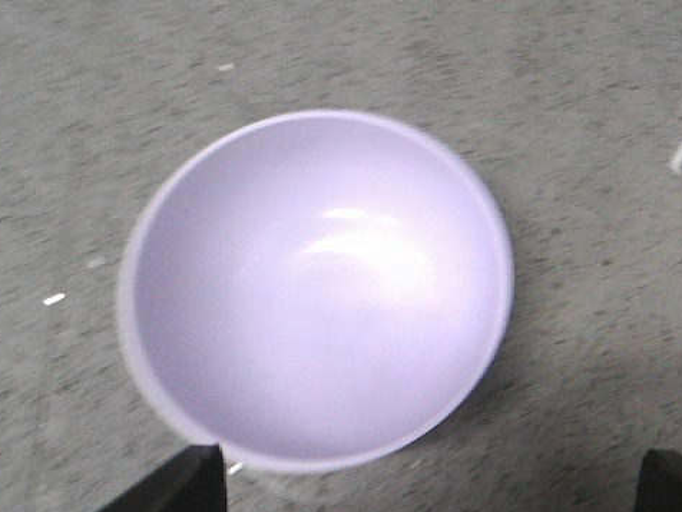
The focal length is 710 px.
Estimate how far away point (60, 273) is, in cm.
30.4
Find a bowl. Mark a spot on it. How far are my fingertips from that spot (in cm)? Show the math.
Where the fingertips would meet: pixel (437, 498), depth ≈ 12.0 cm
Bowl: pixel (315, 287), depth ≈ 29.5 cm
Forward = object depth - fingertip depth = 29.5 - 12.0 = 17.5 cm
Right of the fingertips ≈ -5.0 cm
Down from the fingertips ≈ -4.4 cm
Total distance = sqrt(forward^2 + right^2 + down^2) = sqrt(17.5^2 + (-5.0)^2 + (-4.4)^2) = 18.7 cm
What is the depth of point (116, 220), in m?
0.313
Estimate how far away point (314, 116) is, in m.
0.267
